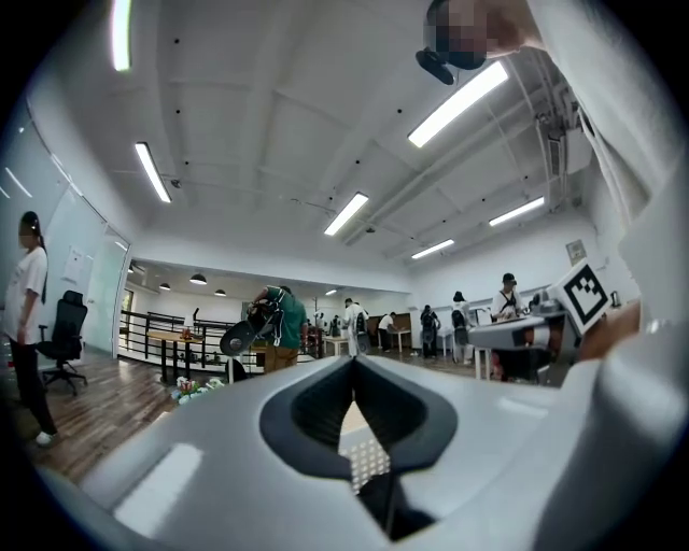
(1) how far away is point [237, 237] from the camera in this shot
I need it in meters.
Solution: 3.127m from the camera.
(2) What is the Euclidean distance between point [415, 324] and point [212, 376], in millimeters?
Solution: That's roughly 5593mm.
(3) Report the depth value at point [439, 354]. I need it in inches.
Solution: Approximately 157.3in.
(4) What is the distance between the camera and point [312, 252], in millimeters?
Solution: Approximately 3959mm.
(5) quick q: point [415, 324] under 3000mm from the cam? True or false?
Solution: false
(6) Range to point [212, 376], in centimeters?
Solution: About 208.7cm from the camera.
